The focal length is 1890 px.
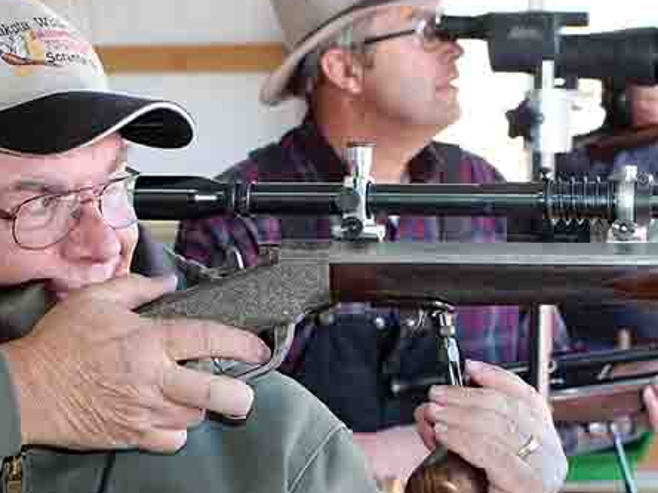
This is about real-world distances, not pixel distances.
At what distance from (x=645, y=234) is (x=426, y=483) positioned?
12.4 inches

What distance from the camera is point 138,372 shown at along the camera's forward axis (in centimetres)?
150

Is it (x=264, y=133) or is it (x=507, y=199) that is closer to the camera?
(x=507, y=199)

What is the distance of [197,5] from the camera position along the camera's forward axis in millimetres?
8831

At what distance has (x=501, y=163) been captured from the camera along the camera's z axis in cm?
871

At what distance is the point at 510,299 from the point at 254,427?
0.31m

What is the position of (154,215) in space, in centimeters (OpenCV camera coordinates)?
(-17, -3, 186)

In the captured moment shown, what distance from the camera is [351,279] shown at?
1.57 meters

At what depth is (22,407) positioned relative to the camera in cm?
151

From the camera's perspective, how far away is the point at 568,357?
132 inches

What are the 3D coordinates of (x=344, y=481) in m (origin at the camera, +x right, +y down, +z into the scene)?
(0.01, 0.22, 1.72)

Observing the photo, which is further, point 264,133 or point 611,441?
point 264,133

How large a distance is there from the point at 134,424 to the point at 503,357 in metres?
1.89

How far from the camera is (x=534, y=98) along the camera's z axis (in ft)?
8.43

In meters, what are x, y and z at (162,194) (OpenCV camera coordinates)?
(-0.16, -0.05, 1.82)

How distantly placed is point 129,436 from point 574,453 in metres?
2.68

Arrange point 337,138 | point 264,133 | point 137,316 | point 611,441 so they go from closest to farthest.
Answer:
point 137,316
point 337,138
point 611,441
point 264,133

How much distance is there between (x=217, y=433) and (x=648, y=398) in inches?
59.0

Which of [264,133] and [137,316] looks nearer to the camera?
[137,316]

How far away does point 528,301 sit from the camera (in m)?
1.52

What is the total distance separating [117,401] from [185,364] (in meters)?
0.07

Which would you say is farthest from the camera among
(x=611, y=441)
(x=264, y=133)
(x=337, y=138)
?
(x=264, y=133)

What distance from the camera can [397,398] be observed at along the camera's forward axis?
10.4ft
